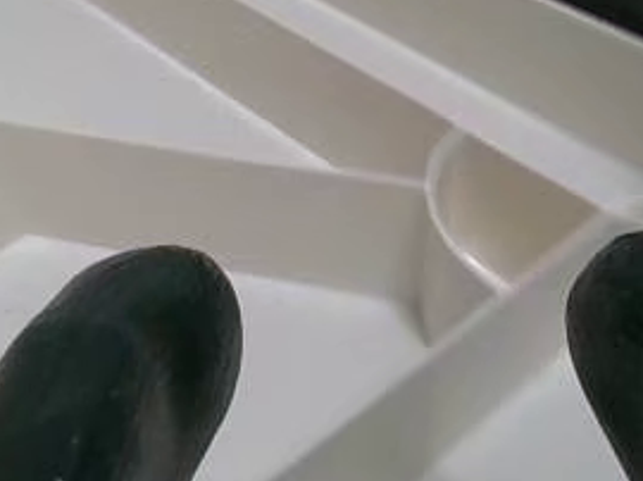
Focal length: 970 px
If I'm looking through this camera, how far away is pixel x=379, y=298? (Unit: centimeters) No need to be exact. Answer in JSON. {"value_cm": 19}
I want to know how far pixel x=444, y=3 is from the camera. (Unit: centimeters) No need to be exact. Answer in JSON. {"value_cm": 24}
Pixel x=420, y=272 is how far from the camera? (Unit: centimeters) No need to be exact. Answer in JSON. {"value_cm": 19}
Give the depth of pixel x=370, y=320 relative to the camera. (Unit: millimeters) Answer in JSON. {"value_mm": 184}
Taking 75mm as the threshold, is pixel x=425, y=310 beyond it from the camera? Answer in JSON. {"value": true}
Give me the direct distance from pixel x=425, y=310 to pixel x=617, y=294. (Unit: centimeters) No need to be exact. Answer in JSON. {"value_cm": 10}
